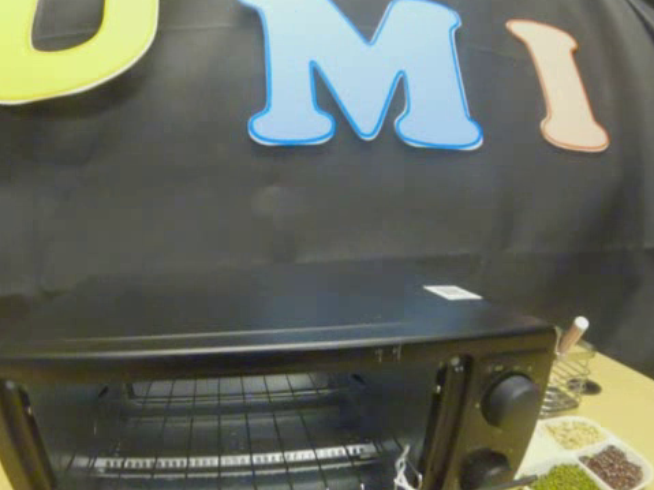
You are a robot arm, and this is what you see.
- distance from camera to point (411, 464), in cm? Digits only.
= 26.9
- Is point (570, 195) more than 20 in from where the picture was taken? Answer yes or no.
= yes
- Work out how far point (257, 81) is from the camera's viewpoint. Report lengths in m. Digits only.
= 0.548
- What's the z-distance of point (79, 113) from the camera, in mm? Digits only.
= 477
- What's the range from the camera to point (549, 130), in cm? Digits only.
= 68.7
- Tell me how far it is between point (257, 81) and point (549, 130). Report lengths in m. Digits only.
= 0.504
